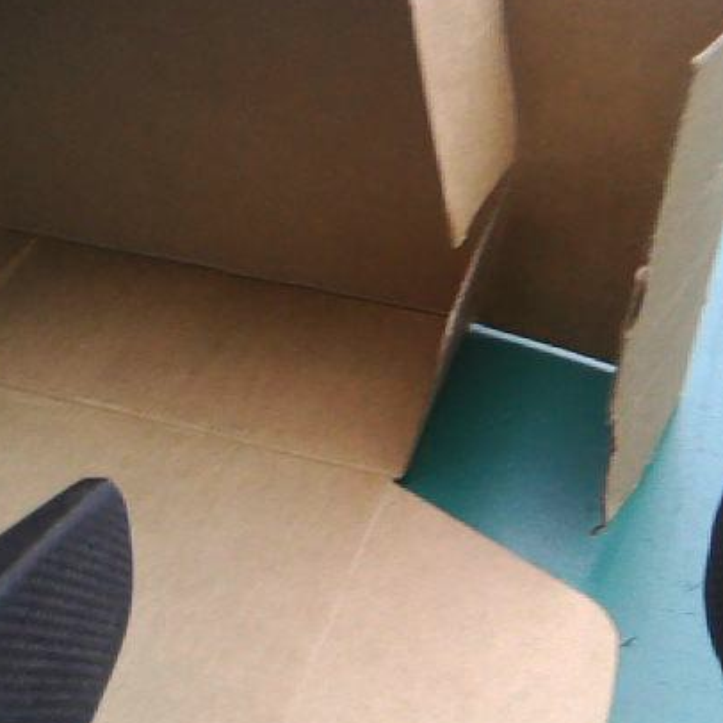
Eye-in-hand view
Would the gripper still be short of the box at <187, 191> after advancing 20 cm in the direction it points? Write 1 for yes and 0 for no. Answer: 1
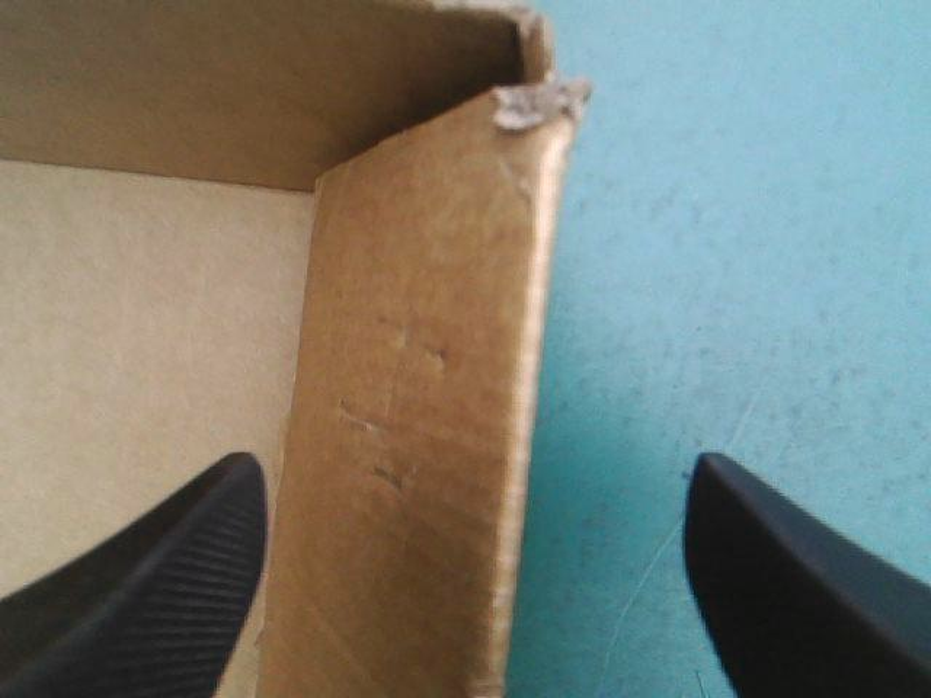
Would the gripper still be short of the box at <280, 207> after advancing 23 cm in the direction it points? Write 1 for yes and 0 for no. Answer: 0
